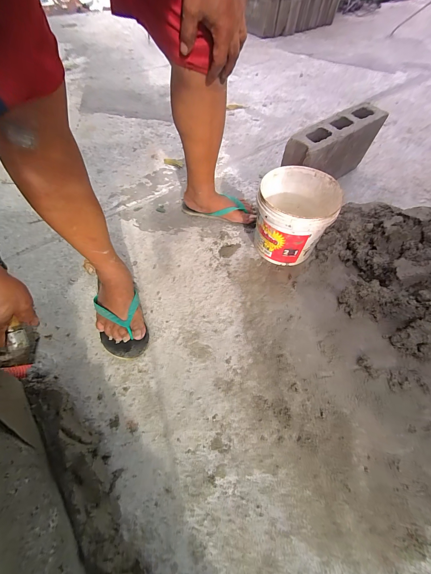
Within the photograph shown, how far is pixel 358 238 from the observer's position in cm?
71.0

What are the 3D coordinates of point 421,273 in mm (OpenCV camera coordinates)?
(494, -33, 596)

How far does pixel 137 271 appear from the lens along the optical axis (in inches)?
26.90

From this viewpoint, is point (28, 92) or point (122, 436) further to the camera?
point (122, 436)

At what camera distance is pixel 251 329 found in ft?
1.99

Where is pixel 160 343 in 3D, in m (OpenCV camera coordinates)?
(-0.128, 0.132, 0.584)

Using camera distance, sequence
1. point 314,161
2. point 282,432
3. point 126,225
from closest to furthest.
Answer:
1. point 282,432
2. point 314,161
3. point 126,225

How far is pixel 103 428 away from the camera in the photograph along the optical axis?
48.7cm

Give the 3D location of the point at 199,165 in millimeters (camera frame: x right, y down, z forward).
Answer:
(-42, -317, 649)

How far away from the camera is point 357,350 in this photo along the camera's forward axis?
22.76 inches

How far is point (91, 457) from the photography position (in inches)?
16.79

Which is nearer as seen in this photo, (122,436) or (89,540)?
(89,540)

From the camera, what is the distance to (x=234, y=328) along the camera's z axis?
0.61 meters

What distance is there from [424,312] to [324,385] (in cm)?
30.1

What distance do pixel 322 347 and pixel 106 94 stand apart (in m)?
1.60

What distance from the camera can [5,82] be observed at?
0.884 feet

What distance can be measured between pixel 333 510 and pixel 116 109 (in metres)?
1.66

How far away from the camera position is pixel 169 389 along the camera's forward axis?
1.732 feet

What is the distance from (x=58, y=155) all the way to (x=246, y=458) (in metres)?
0.59

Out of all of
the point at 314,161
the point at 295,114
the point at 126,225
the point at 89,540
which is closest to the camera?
the point at 89,540

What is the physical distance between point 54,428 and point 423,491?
0.66 meters

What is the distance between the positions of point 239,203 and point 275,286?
306mm

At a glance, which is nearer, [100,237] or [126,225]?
[100,237]
